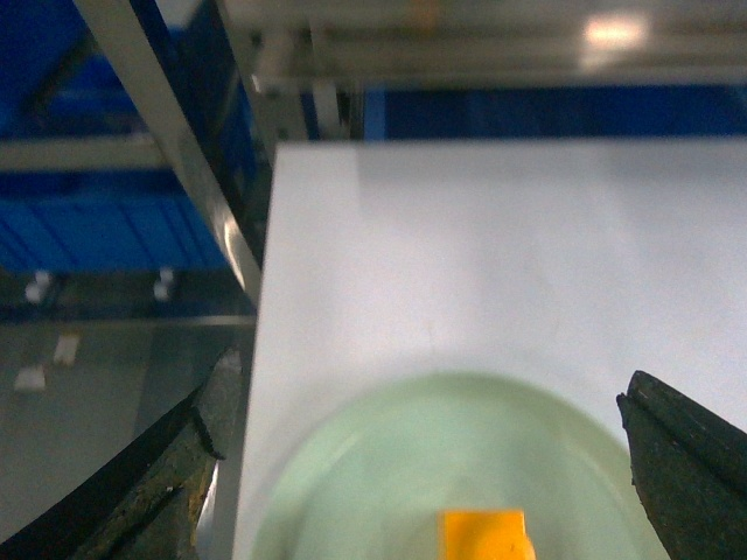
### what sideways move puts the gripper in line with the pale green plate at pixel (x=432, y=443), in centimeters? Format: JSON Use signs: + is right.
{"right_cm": 1.4}

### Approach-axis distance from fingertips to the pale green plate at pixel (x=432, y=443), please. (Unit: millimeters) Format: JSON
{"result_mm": 79}

